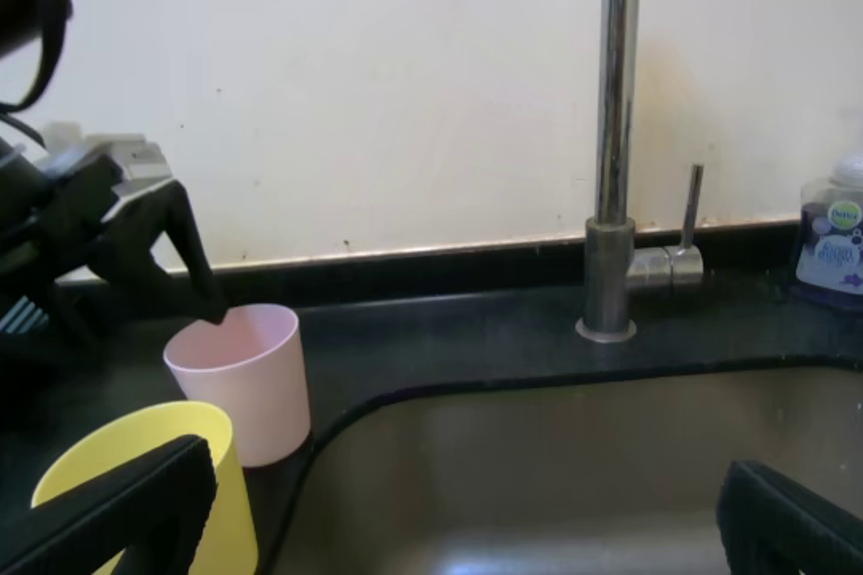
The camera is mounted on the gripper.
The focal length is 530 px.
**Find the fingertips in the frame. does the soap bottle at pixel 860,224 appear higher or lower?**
higher

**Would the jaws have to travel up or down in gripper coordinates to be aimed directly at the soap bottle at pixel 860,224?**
down

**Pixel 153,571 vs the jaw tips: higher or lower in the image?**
lower

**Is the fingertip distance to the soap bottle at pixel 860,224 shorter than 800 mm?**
yes

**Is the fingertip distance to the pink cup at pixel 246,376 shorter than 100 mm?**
no

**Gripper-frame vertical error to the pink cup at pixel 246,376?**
102 mm down

